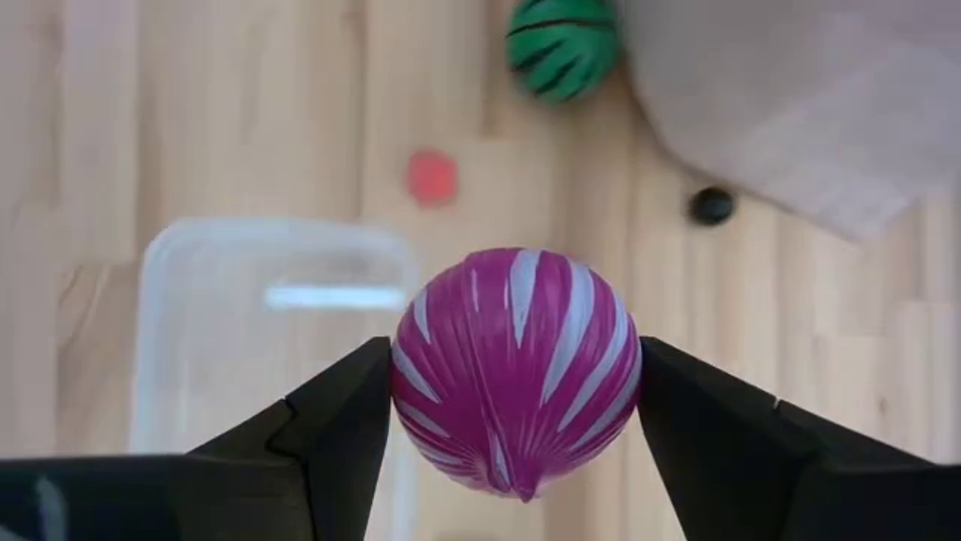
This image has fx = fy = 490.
- how far ahead along the gripper direction is the small dark ball @ [712, 202]
Answer in mm. No need to be exact.
= 186
- What's the spacing between the jaw tips and the magenta striped ball @ [515, 382]? Answer in mm. No need to be exact.
= 24
- do i go right to grab the small dark ball @ [712, 202]?
= Yes
